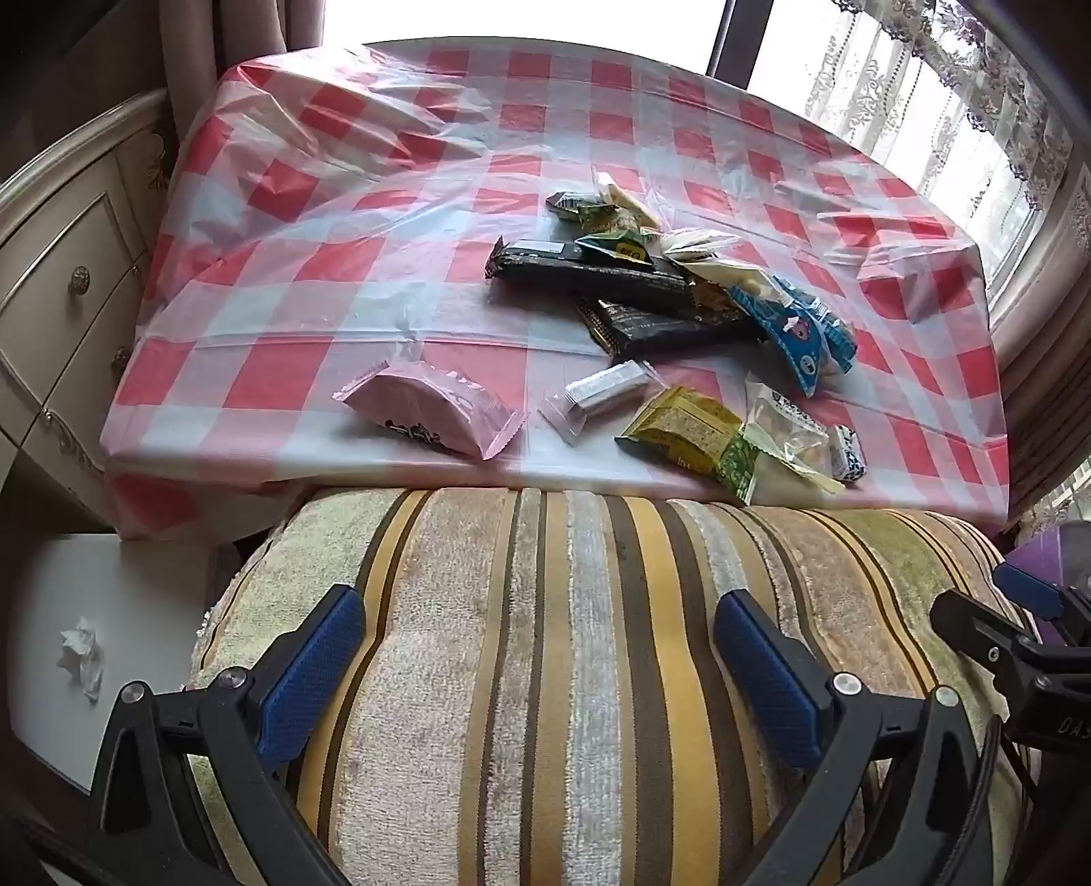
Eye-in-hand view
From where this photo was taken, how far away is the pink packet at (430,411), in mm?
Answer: 173 millimeters, roughly.
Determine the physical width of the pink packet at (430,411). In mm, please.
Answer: Just about 32 millimeters.
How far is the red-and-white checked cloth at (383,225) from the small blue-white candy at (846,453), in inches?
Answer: Just about 14 inches.
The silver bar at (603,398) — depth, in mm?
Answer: Maybe 198 millimeters.
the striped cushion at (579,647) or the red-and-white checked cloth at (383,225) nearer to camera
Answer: The striped cushion is closer.
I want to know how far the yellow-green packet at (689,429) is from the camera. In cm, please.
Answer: 18 centimeters from the camera.
